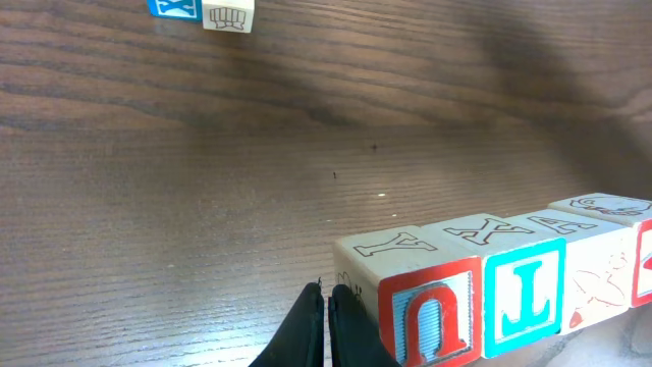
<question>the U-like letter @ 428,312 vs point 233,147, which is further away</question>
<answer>Ranking the U-like letter @ 428,312 and point 233,147 by depth, the farther comes out as point 233,147.</answer>
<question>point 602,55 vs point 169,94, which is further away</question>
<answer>Ranking point 602,55 and point 169,94 by depth, the farther comes out as point 602,55.</answer>
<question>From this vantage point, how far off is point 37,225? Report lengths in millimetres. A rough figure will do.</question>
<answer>In this image, the depth of point 37,225 is roughly 174 millimeters.</answer>
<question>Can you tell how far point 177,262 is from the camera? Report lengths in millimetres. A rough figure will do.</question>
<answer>From where the picture was taken, point 177,262 is about 193 millimeters away.</answer>
